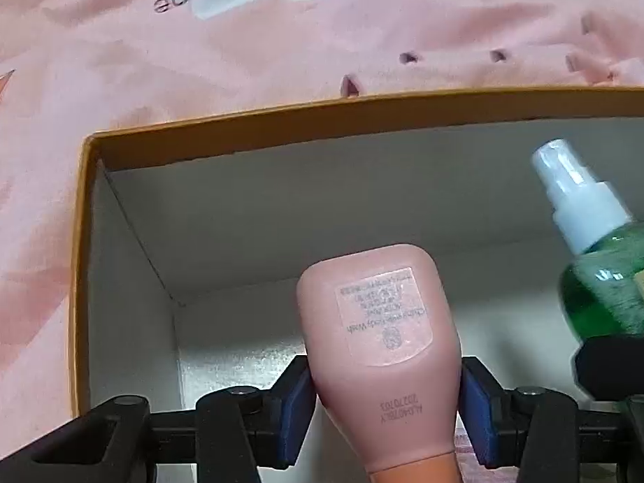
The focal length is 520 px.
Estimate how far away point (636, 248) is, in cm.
14.5
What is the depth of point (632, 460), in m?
0.081
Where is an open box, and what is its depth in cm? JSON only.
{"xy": [431, 107], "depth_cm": 16.2}
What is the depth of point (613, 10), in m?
0.376
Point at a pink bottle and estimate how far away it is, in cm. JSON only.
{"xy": [382, 337], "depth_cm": 13.1}
